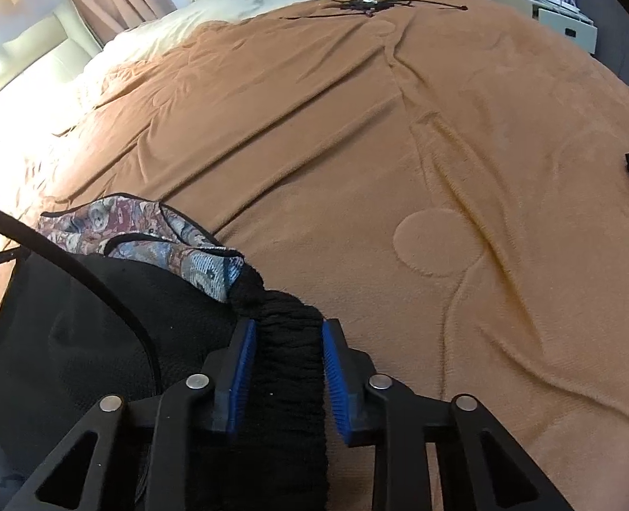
**Question:** The thick ribbed black waistband at pixel x=287, y=359 is less than 3 inches from camera, true? Reply YES or NO.
**Answer:** NO.

**Question:** The point at x=286, y=263 is less than 3 inches from camera, true? Reply YES or NO.
**Answer:** NO.

**Question:** The point at x=302, y=387 is less than 7 inches from camera, true? Reply YES or NO.
**Answer:** YES.

